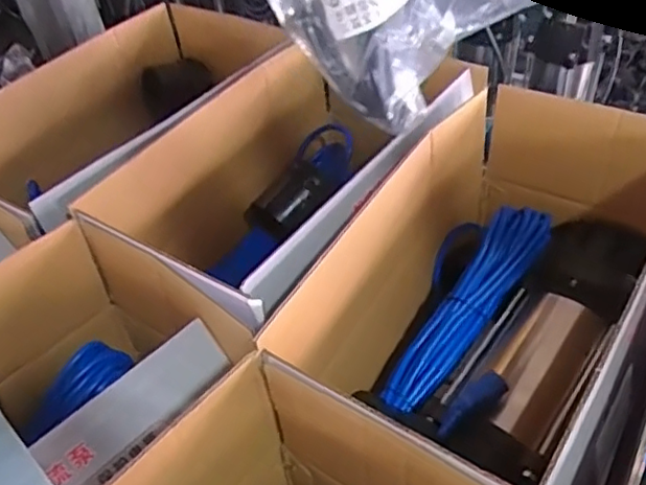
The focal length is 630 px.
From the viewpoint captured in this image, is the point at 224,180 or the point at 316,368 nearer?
the point at 316,368

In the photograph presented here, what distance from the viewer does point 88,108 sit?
833 mm

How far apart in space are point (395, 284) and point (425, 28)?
393mm

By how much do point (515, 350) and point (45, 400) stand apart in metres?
0.451

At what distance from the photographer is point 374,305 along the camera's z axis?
611 mm

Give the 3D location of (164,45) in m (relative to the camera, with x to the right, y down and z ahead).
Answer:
(-0.222, -0.276, 0.881)

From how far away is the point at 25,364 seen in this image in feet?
1.893

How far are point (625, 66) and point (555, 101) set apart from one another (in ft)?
6.719

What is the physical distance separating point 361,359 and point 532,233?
21.9 centimetres

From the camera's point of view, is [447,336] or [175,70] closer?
[447,336]

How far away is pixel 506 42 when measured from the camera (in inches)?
36.05

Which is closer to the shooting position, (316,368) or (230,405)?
(230,405)

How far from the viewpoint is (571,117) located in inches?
24.37

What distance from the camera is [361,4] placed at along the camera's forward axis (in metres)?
0.239

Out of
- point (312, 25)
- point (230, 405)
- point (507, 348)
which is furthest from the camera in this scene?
point (507, 348)

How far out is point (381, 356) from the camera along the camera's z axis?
662 millimetres

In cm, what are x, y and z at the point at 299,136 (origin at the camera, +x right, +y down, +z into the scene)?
(-3.1, -13.8, 81.8)

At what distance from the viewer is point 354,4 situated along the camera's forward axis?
0.790 feet

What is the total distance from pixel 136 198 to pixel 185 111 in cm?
10.7

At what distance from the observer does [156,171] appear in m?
0.629

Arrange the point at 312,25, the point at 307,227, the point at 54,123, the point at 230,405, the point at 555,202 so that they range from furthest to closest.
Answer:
the point at 54,123
the point at 555,202
the point at 307,227
the point at 230,405
the point at 312,25

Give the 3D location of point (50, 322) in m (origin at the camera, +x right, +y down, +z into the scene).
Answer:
(-0.250, 0.073, 0.578)

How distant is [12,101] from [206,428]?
0.493 meters
